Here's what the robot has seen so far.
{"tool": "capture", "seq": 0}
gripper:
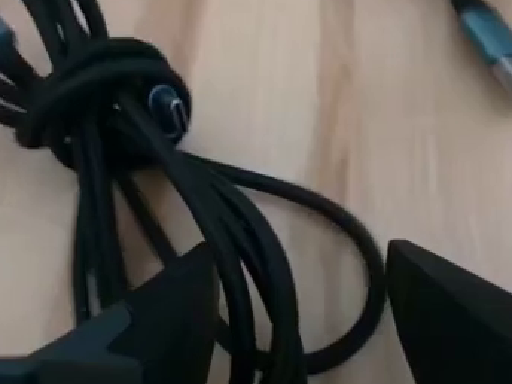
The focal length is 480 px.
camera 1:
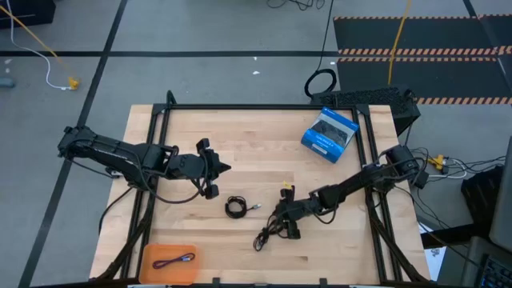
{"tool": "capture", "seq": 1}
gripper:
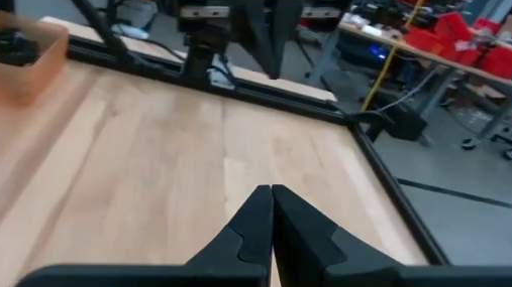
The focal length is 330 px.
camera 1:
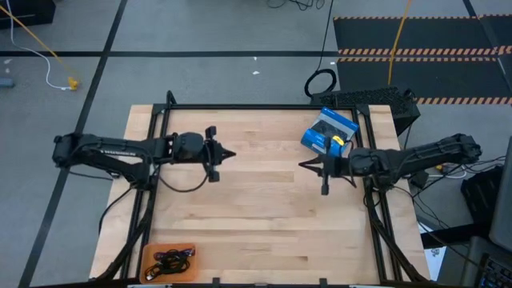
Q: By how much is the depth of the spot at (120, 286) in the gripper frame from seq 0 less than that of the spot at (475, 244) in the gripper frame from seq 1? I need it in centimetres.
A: 190.8 cm
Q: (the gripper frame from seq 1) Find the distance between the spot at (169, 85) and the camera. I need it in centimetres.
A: 64.2 cm
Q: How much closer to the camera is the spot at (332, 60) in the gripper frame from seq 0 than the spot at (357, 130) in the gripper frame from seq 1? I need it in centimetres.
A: 58.5 cm
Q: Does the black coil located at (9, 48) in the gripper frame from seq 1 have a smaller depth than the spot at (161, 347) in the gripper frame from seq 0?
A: No
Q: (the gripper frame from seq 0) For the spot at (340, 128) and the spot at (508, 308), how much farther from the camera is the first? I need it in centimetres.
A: 5.8 cm
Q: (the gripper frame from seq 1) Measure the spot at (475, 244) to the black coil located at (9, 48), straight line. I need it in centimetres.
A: 239.7 cm
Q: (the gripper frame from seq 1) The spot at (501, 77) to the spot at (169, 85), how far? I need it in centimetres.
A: 292.7 cm
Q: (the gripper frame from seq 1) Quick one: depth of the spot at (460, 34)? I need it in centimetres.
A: 250.6 cm
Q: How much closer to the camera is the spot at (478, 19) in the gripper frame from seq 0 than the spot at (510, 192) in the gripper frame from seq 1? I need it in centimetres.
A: 262.6 cm
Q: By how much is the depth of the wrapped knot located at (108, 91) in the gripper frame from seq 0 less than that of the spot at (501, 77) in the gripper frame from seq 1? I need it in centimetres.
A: 254.5 cm
